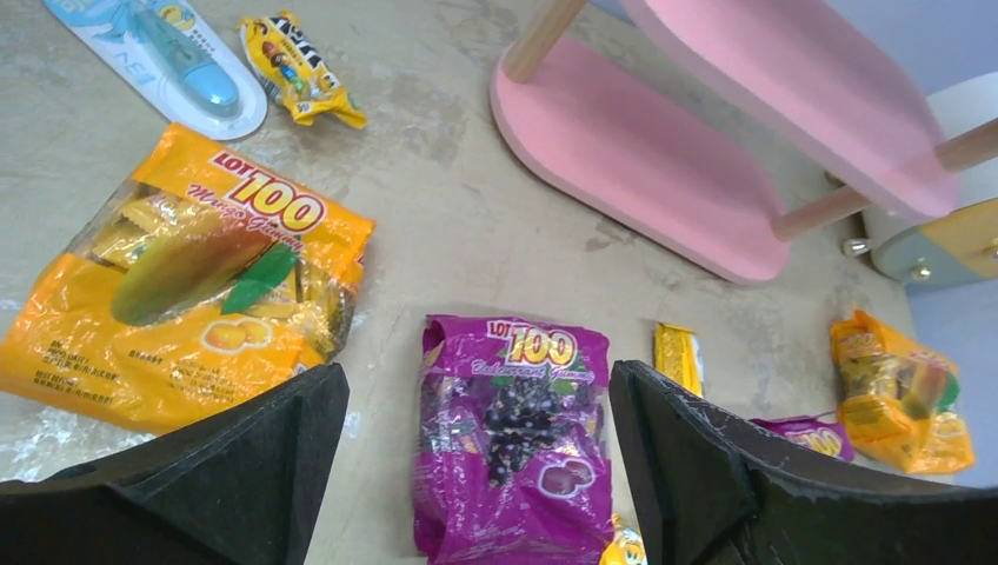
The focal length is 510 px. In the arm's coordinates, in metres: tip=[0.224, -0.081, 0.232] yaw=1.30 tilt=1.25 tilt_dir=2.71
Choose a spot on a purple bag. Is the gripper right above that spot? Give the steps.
Purple bag: at (511, 473)
Spot straight below the gripper: (343, 439)
Error right in the picture ≈ 0.093 m
Error up in the picture ≈ -0.021 m
Picture right, in the arm's axes = (cos(yaw), sin(yaw)) = (cos(1.30), sin(1.30)) = (0.267, 0.964)
Picture up, in the arm's axes = (-sin(yaw), cos(yaw)) = (-0.964, 0.267)
Move = error right · picture right + error up · picture up = 0.093 · (0.267, 0.964) + (-0.021) · (-0.964, 0.267) = (0.045, 0.084) m
Target = tip + move = (0.224, -0.081) + (0.045, 0.084) = (0.269, 0.003) m
Length of the move = √(0.045² + 0.084²) = 0.095 m
Lined up (within 0.02 m)? 0.095 ≥ 0.02, so no
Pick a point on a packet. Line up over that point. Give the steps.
Packet: at (167, 324)
Spot straight below the gripper: (343, 439)
Error right in the picture ≈ -0.106 m
Error up in the picture ≈ 0.050 m
Picture right, in the arm's axes = (cos(yaw), sin(yaw)) = (cos(1.30), sin(1.30)) = (0.267, 0.964)
Picture up, in the arm's axes = (-sin(yaw), cos(yaw)) = (-0.964, 0.267)
Move = error right · picture right + error up · picture up = -0.106 · (0.267, 0.964) + 0.050 · (-0.964, 0.267) = (-0.077, -0.089) m
Target = tip + move = (0.224, -0.081) + (-0.077, -0.089) = (0.147, -0.170) m
Length of the move = √((-0.077)² + (-0.089)²) = 0.118 m
Lined up already (within 0.02 m)? 0.118 ≥ 0.02, so no
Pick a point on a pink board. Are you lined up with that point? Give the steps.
Pink board: at (611, 144)
Spot straight below the gripper: (343, 439)
Error right in the picture ≈ 0.219 m
Error up in the picture ≈ 0.290 m
Picture right, in the arm's axes = (cos(yaw), sin(yaw)) = (cos(1.30), sin(1.30)) = (0.267, 0.964)
Picture up, in the arm's axes = (-sin(yaw), cos(yaw)) = (-0.964, 0.267)
Move = error right · picture right + error up · picture up = 0.219 · (0.267, 0.964) + 0.290 · (-0.964, 0.267) = (-0.221, 0.289) m
Target = tip + move = (0.224, -0.081) + (-0.221, 0.289) = (0.003, 0.208) m
Length of the move = √((-0.221)² + 0.289²) = 0.364 m
Lined up (within 0.02 m)? 0.364 ≥ 0.02, so no
